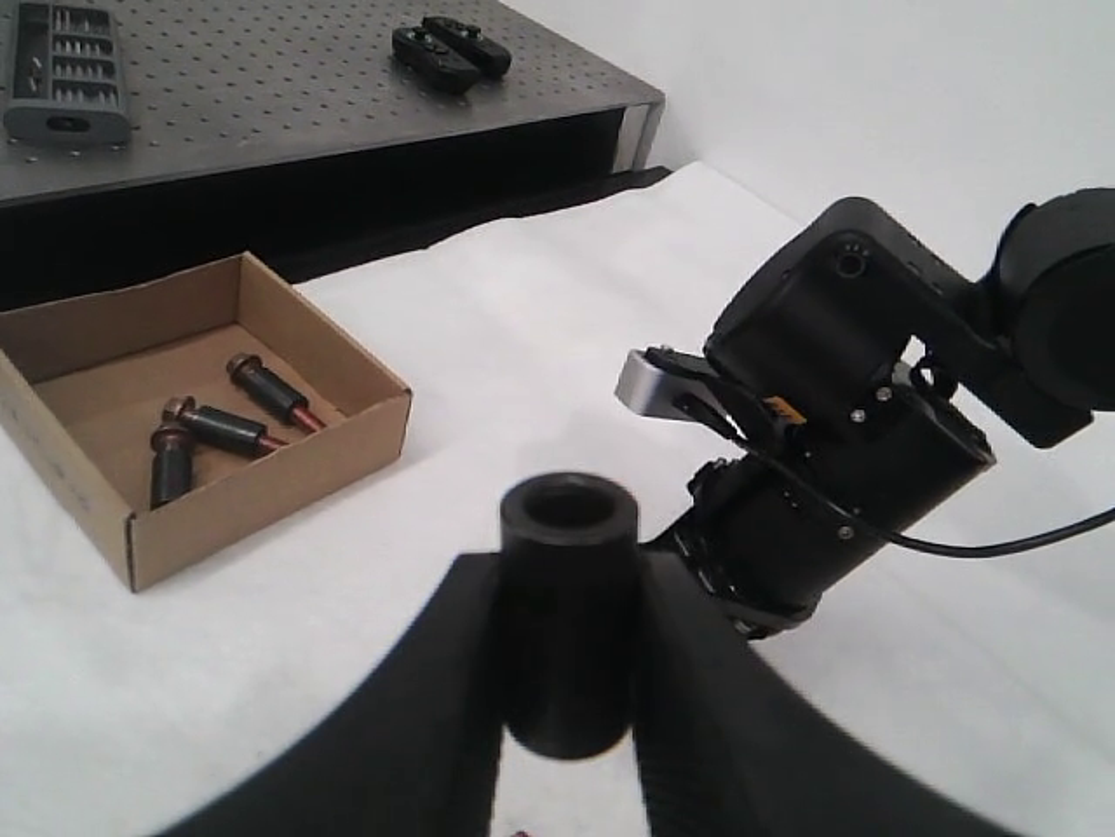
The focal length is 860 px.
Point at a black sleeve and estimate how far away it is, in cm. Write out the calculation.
Location: (568, 628)
Endpoints: (552, 759), (578, 473)
Size in the image = √((578 - 552)² + (759 - 473)²) = 287 px
Actual size ≈ 3.7 cm
Depth = focal length × actual size / size in the image = 860 × 3.7 / 287 = 11.1 cm
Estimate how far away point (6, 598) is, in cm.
36.2
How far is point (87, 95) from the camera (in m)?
0.547
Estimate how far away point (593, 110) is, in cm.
82.4
